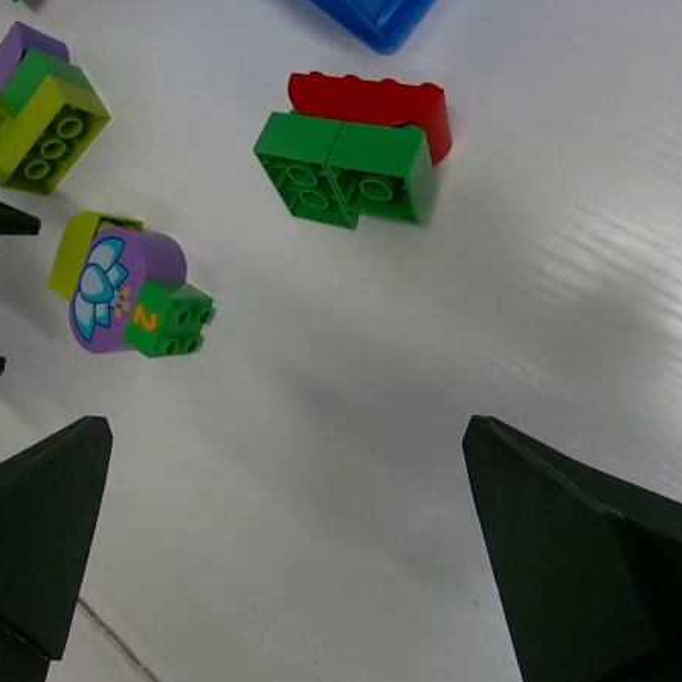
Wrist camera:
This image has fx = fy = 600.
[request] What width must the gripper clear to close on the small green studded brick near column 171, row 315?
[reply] About 3.2 centimeters
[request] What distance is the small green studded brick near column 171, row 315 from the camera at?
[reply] About 27.1 centimeters
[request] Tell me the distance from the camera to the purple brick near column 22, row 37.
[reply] About 30.4 centimeters
